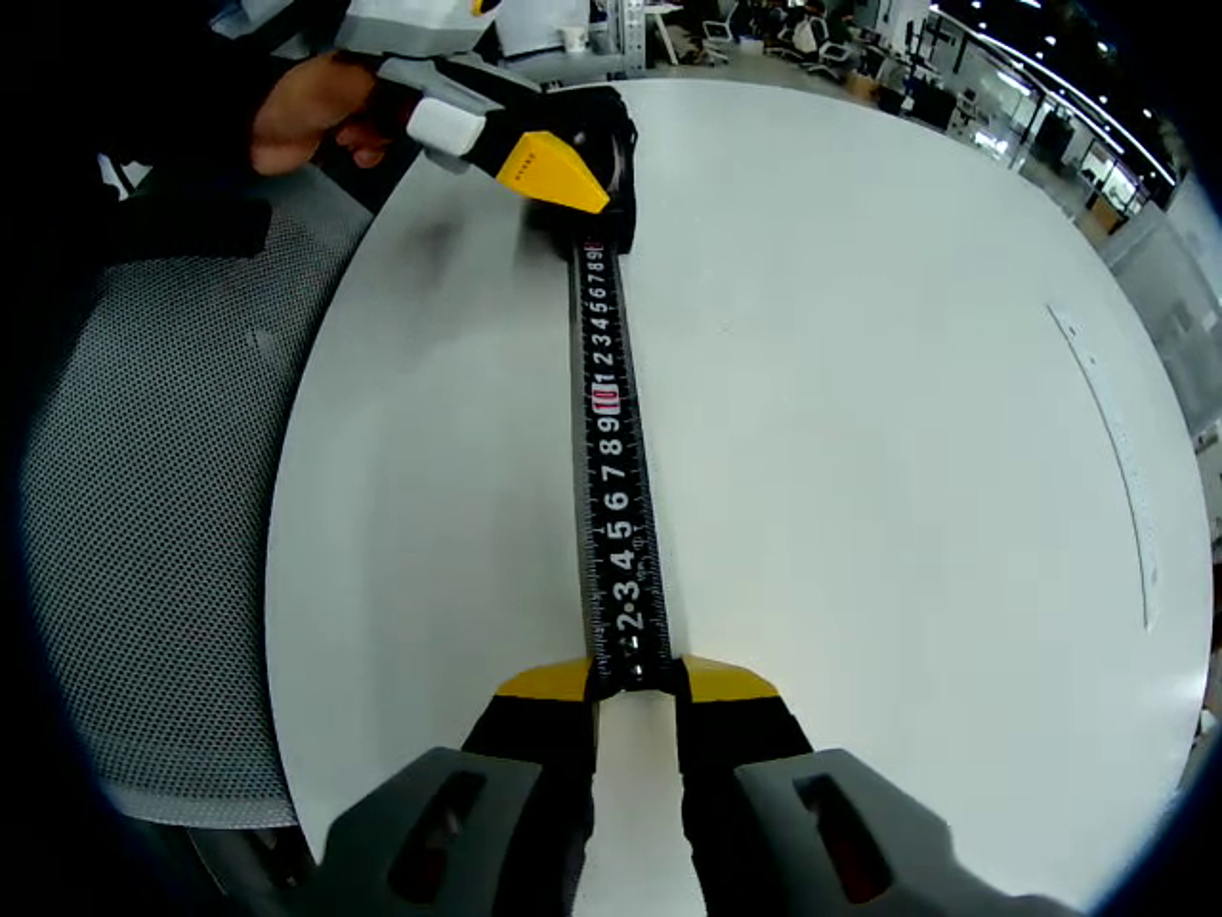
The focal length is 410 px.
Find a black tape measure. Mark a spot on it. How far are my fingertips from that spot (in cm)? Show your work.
Where the fingertips would meet: at (637, 655), depth: about 12.5 cm
Black tape measure: at (621, 564), depth: about 12.5 cm
Forward = object depth - fingertip depth = 12.5 - 12.5 = 0.0 cm
Right of the fingertips: about -0.5 cm
Down from the fingertips: about -3.2 cm
Distance = sqrt(forward^2 + right^2 + down^2) = sqrt(0.0^2 + (-0.5)^2 + (-3.2)^2) = 3.2 cm
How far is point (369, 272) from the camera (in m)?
0.214
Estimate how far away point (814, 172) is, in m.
0.236
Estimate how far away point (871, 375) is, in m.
0.164
